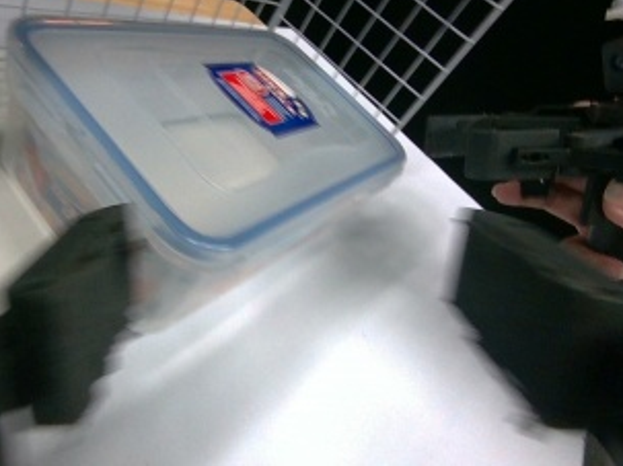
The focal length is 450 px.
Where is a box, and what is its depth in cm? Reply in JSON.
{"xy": [188, 122], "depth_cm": 17.2}
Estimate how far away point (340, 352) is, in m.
0.249
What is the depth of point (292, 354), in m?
0.232
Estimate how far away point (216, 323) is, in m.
0.221
